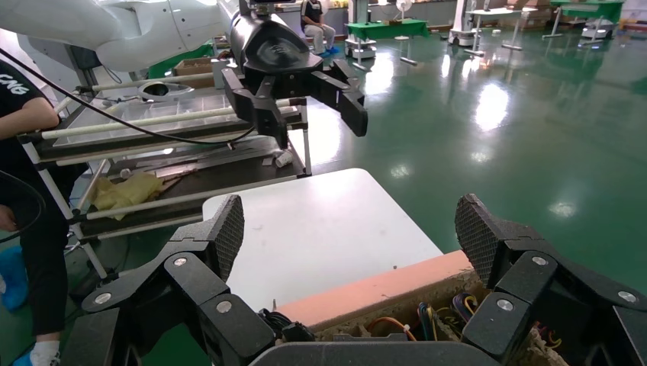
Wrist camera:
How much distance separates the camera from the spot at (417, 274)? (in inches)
18 inches
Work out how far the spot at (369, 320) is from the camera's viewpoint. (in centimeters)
41 centimeters
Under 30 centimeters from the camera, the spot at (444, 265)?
no
